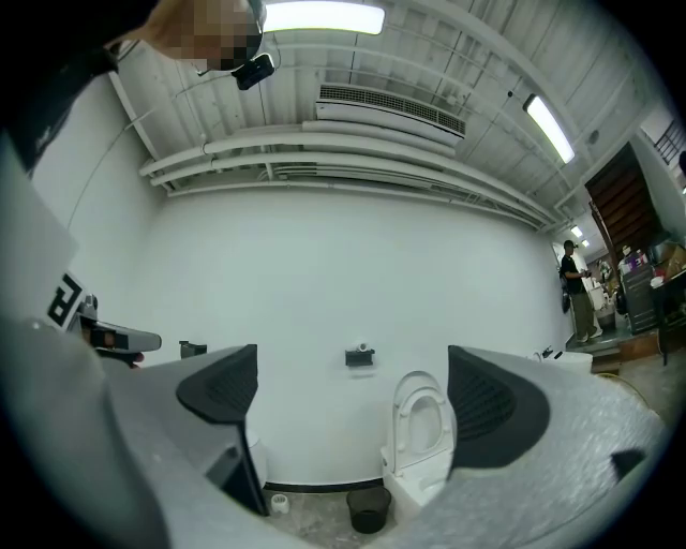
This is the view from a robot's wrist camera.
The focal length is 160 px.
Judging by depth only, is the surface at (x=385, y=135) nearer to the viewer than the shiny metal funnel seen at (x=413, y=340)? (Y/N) I don't see any shiny metal funnel in this image.
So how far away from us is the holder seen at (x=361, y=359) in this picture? 35.9 inches
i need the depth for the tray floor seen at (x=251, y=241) No tray floor in view, so I can't say.
